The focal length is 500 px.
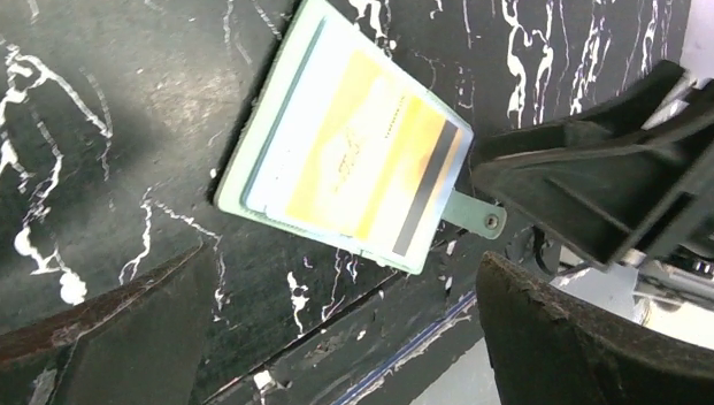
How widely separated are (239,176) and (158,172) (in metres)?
0.03

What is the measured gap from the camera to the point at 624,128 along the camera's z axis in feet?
0.91

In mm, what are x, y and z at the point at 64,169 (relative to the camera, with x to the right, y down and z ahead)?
(-104, -12, 174)

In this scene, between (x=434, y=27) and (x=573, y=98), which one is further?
(x=573, y=98)

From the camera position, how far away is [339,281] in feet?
0.96

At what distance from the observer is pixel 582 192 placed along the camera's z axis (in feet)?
0.82

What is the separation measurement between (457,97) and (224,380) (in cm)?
21.5

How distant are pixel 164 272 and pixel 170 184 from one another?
0.320ft

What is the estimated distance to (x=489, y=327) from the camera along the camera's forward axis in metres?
0.13

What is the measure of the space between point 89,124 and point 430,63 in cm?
18.9

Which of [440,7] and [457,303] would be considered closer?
[440,7]

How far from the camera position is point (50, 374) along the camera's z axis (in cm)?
6.7

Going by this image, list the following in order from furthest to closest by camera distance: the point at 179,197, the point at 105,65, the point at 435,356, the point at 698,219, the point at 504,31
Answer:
the point at 435,356, the point at 504,31, the point at 698,219, the point at 179,197, the point at 105,65

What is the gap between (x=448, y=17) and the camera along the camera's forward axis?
29.1cm

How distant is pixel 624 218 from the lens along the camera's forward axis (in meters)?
0.25

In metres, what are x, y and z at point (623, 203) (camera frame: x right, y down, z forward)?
(0.132, 0.000, 0.247)

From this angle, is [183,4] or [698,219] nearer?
[183,4]

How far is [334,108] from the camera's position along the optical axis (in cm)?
23.5

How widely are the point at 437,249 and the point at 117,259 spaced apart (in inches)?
8.75

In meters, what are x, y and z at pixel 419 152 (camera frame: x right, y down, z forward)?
(0.036, -0.029, 0.286)

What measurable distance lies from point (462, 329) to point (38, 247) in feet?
1.06

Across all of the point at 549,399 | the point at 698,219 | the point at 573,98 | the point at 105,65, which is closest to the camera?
the point at 549,399

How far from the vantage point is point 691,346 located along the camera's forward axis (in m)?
0.08
